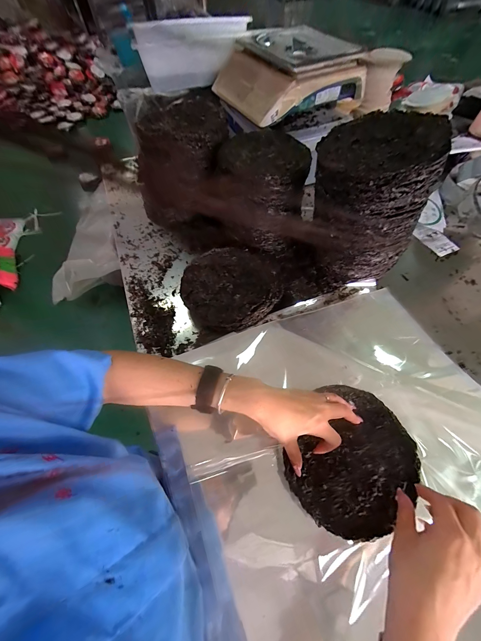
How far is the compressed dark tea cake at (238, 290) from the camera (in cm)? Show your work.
Edges: (179, 290), (283, 290)
Actual size ≈ 23.8 cm
Size in pixels = 283 − 179 = 104 px
Focal length ≈ 250 px
Depth = focal length × actual size ÷ size in pixels = 250 × 23.8 ÷ 104 = 57.2 cm
